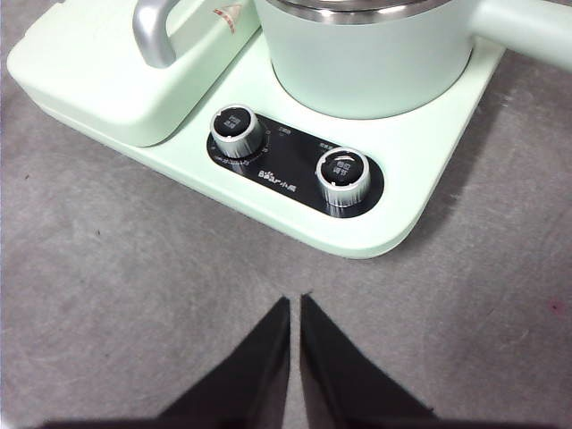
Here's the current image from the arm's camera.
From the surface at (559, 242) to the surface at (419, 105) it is 14 cm.
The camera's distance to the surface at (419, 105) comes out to 28 cm.
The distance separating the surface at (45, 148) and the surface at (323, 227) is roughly 31 cm.
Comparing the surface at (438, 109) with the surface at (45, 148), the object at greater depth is the surface at (45, 148).
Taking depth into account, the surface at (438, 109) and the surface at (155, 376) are 27 cm apart.
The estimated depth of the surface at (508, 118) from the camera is 33 cm.
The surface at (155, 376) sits 28 cm from the camera.
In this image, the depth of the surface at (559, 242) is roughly 28 cm.
